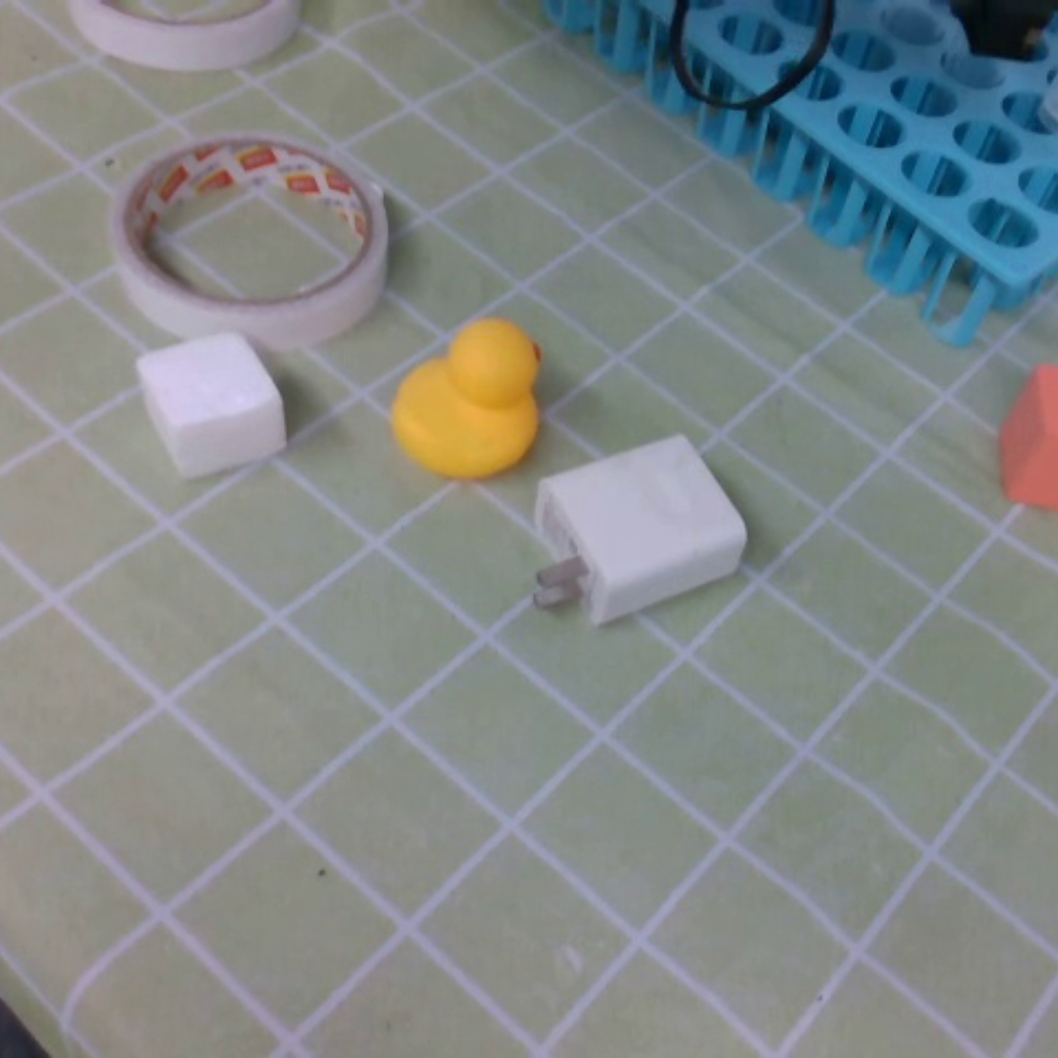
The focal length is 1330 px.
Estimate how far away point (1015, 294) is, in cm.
50.1
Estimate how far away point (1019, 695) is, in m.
0.442
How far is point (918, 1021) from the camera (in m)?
0.374
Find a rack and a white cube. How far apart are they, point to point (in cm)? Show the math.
Rack: at (1006, 208), depth ~ 50.8 cm
White cube: at (210, 400), depth ~ 41.4 cm
Difference in the image plane ~ 28.3 cm
Depth difference = 50.8 - 41.4 = 9.4 cm
Straight-line distance = sqrt(difference in the image plane**2 + depth difference**2) = sqrt(28.3**2 + 9.4**2) = 29.8 cm
